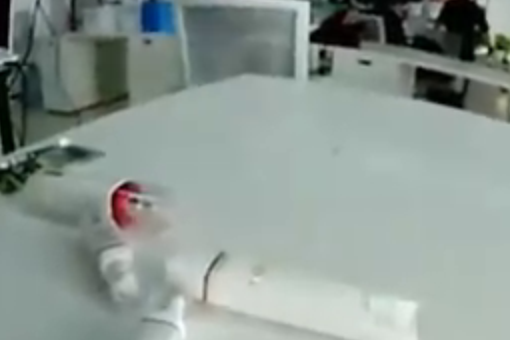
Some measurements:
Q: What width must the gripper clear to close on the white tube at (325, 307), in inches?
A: It measures about 1.4 inches.
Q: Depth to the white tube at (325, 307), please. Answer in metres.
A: I'd say 0.283 metres.
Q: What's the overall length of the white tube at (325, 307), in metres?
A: I'd put the white tube at (325, 307) at 0.179 metres.
